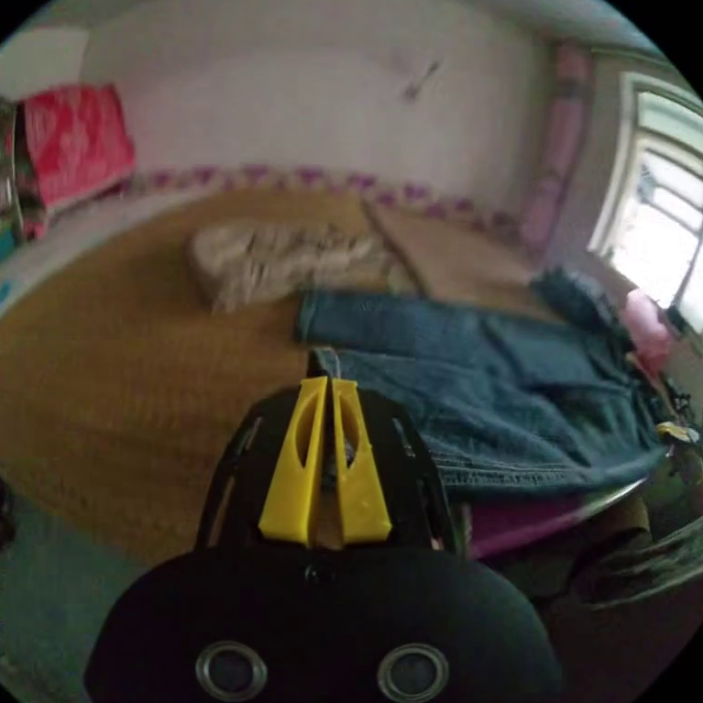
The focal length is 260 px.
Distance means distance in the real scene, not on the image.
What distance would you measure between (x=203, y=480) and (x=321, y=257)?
0.453 m

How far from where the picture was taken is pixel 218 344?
333 mm

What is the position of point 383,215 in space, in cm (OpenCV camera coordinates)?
(18.0, -73.2, 131.1)

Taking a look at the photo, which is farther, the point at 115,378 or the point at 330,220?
the point at 330,220

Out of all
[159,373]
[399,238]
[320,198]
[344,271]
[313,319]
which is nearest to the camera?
[159,373]

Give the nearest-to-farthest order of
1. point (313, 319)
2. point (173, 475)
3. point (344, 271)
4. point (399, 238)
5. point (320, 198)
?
point (173, 475)
point (313, 319)
point (344, 271)
point (399, 238)
point (320, 198)

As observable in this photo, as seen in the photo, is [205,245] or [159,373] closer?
[159,373]

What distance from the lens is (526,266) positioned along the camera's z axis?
1.273 metres

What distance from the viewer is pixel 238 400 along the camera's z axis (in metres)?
0.274

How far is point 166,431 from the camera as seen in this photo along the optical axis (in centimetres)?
22.5

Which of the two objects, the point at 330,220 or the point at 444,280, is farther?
the point at 330,220

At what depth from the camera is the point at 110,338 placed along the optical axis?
0.300 m

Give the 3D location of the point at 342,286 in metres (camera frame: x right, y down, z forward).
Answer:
(-0.017, -0.131, 0.519)

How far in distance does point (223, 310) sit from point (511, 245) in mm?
2112

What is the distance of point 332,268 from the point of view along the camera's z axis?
1.743 feet

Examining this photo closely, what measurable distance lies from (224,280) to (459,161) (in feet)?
7.051

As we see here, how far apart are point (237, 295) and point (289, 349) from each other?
0.142m

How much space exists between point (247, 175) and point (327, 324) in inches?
74.34

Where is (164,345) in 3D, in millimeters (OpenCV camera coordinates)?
(-264, -15, 312)

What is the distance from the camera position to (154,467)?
0.636 feet

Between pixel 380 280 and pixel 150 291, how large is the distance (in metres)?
0.483

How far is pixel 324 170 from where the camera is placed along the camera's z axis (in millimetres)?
1670

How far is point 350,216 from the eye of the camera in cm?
111.4
